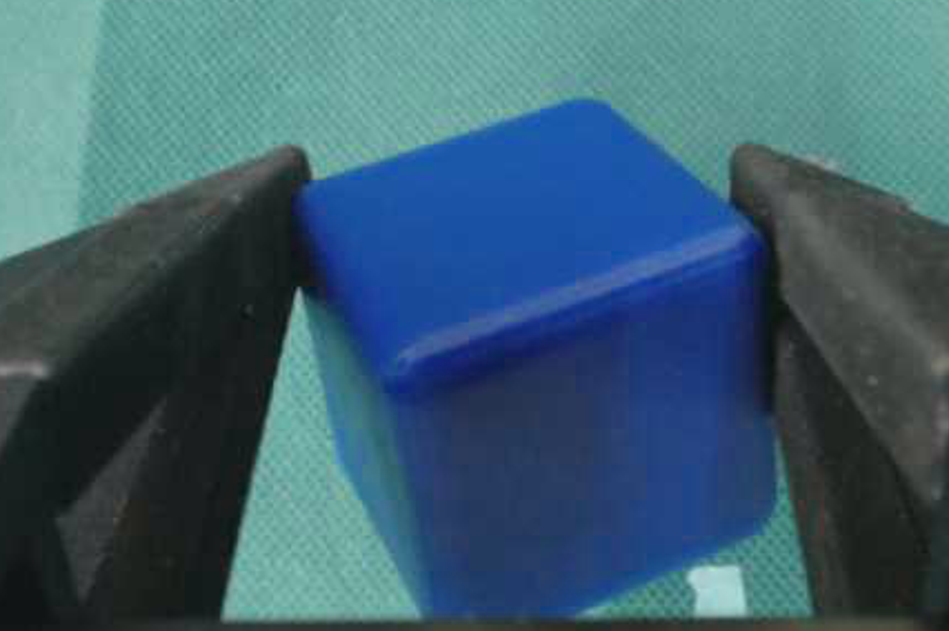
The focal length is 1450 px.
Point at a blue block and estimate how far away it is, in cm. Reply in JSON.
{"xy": [536, 303], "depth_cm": 11.6}
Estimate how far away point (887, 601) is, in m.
0.115
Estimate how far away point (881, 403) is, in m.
0.103
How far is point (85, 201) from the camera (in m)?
0.218
